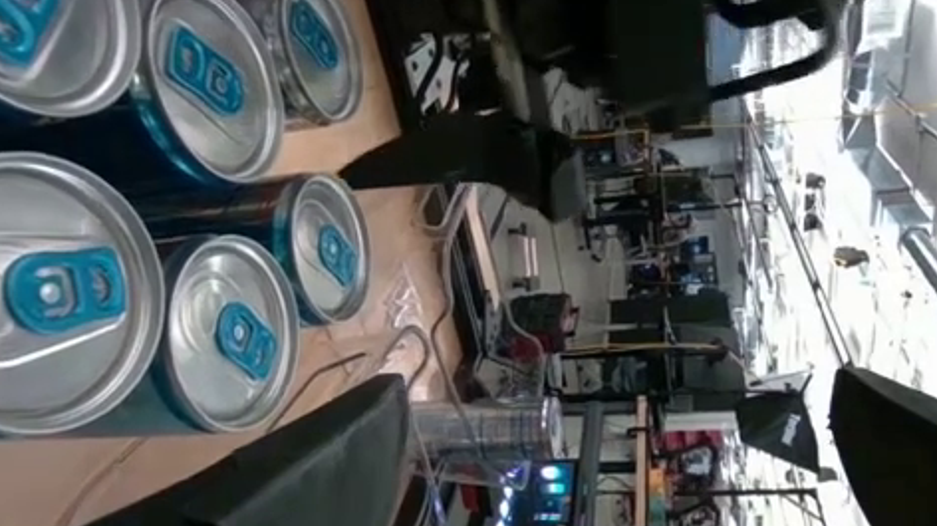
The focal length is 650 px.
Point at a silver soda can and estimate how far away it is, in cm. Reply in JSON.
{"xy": [225, 366], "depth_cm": 16.7}
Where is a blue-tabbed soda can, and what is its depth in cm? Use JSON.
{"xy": [300, 215], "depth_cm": 20.7}
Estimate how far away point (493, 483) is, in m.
0.547
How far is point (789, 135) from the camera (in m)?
4.169
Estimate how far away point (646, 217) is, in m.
4.357
